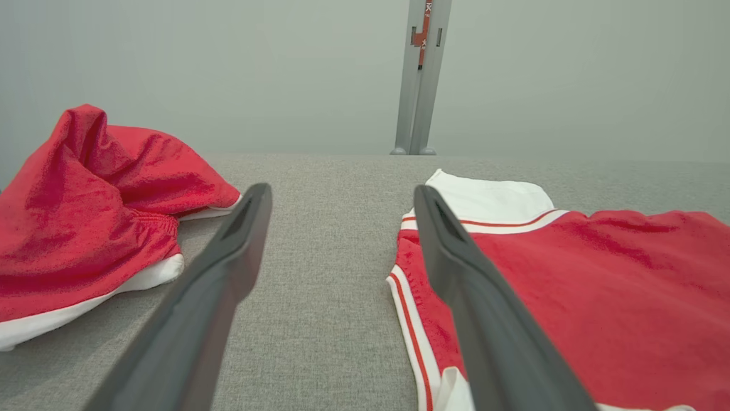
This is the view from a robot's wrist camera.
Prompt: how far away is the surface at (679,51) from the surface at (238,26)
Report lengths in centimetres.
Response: Approximately 92.4 centimetres.

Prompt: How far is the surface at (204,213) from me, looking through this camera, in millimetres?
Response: That's 319 millimetres.

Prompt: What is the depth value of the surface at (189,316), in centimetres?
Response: I'd say 6.4 centimetres.

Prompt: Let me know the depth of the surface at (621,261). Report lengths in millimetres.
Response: Maybe 290 millimetres.

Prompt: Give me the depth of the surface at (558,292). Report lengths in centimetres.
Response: About 25.8 centimetres.

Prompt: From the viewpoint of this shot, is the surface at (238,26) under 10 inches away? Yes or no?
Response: No.

